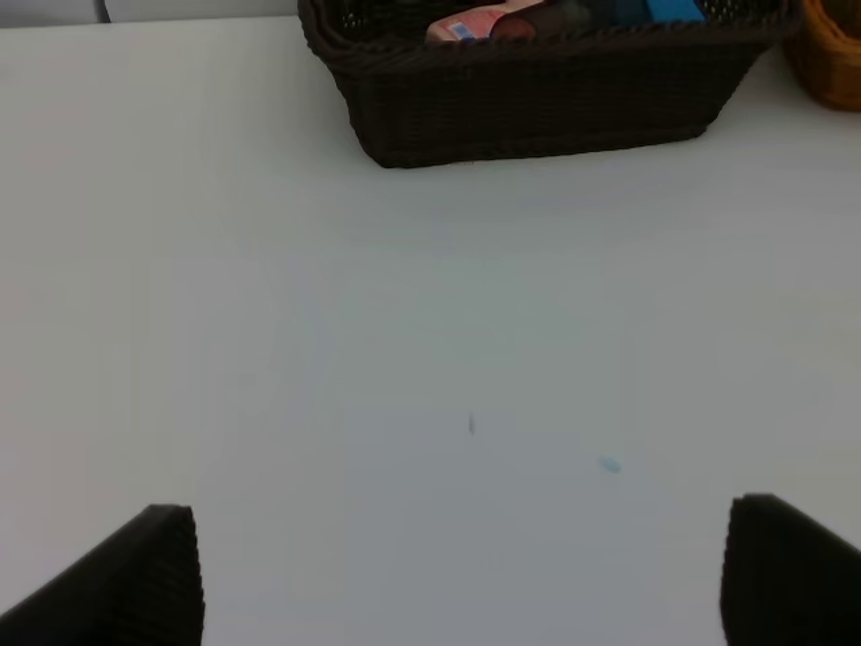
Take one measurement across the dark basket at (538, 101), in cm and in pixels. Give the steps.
True size ≈ 24.7 cm
Edge pixels: (335, 84), (739, 84)
Size in pixels = 739 - 335 = 404 px
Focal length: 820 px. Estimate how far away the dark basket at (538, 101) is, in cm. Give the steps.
Depth = focal length · true size / size in pixels = 820 · 24.7 / 404 = 50.1 cm
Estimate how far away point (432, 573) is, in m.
0.37
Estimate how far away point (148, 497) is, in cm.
39.3
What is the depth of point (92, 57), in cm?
58.9
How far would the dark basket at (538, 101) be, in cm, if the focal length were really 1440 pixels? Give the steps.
Depth = focal length · true size / size in pixels = 1440 · 24.7 / 404 = 88.0 cm
